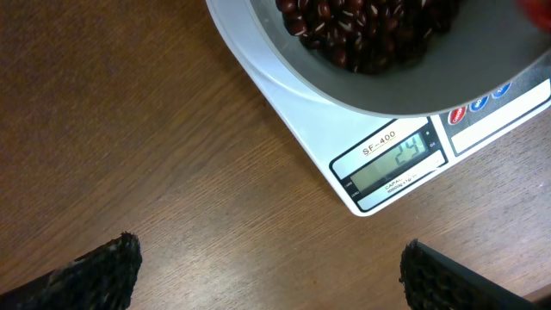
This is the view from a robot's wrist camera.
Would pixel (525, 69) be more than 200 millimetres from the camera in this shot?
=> nope
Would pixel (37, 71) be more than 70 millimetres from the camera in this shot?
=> yep
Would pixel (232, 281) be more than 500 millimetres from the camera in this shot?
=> nope
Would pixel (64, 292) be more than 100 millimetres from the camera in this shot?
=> nope
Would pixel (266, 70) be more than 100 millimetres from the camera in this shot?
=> yep
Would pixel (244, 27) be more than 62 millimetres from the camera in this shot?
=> yep
